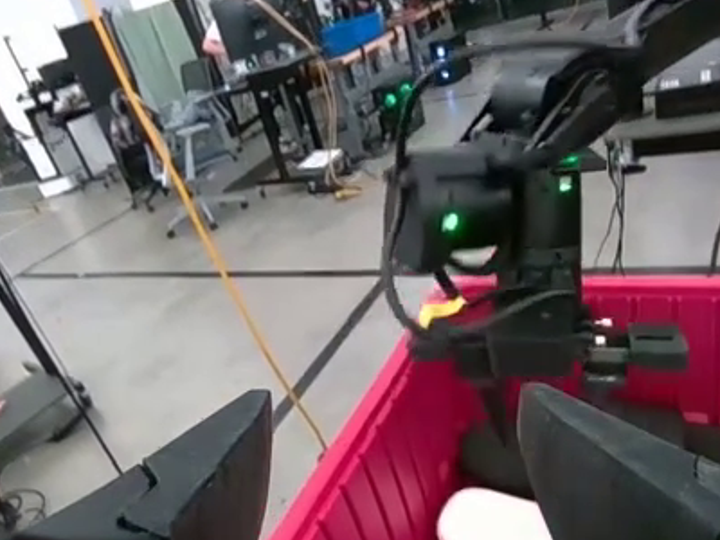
How far up or down in the gripper frame must the TCP shift to be aligned with the pink-white slide at pixel [495, 539]? No need to be exact. -> Down 304 millimeters
Along the gripper's pointing direction, how far is the fingertip plane from the pink-white slide at pixel [495, 539]? No need to be exact. -> 302 millimeters
Does reaching the pink-white slide at pixel [495, 539] mean moving the hand left or right? -> Right
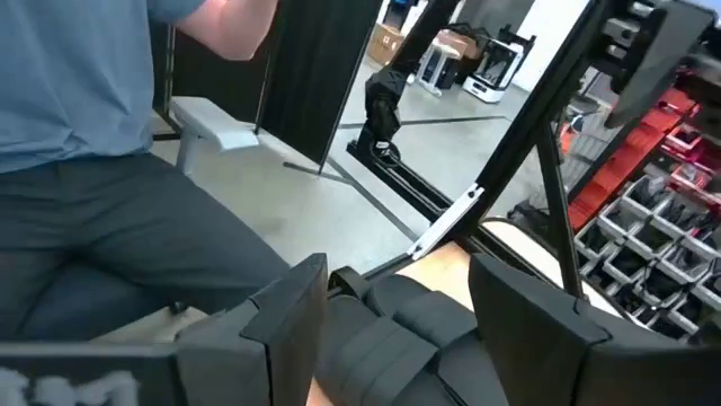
How far up or down in the gripper frame must the TCP shift to be aligned with the strap at pixel [434, 316]? No need to be exact. -> Down 188 millimeters
Along the gripper's pointing direction, how far is the fingertip plane from the strap at pixel [434, 316]? No need to be exact. -> 227 millimeters
Does reaching the strap at pixel [434, 316] mean moving the hand left or right? -> Right
